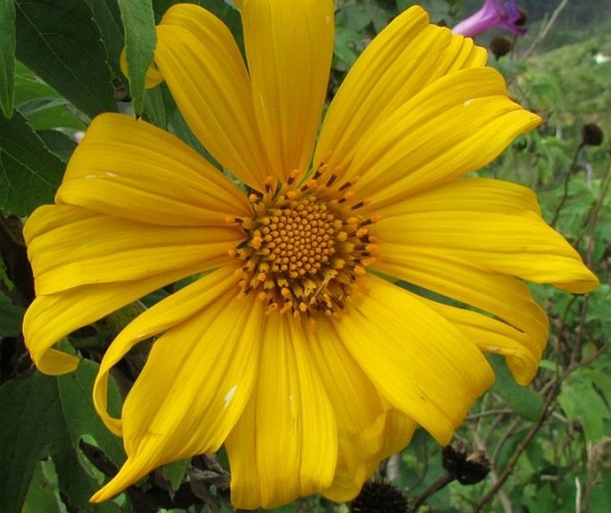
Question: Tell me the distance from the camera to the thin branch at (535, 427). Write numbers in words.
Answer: Forty-two centimetres.

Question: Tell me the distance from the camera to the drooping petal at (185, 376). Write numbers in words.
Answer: Twenty-seven centimetres.

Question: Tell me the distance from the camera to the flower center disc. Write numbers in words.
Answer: Thirty-one centimetres.

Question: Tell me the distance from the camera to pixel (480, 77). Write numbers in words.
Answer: Twenty-nine centimetres.

